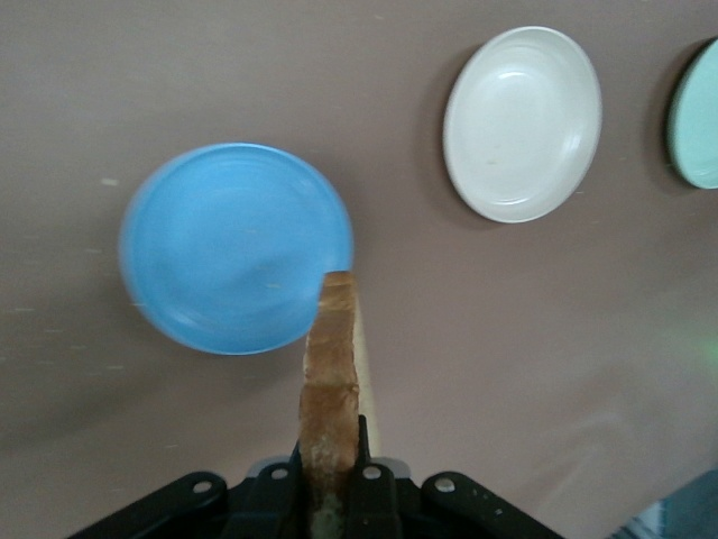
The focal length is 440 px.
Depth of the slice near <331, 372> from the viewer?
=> Roughly 5.4 inches
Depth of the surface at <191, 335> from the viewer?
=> Roughly 16.0 inches
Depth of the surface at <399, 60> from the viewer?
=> Roughly 16.5 inches
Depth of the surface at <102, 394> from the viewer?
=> Roughly 16.3 inches
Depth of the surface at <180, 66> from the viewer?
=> Roughly 14.0 inches
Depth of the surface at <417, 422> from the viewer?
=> Roughly 22.4 inches
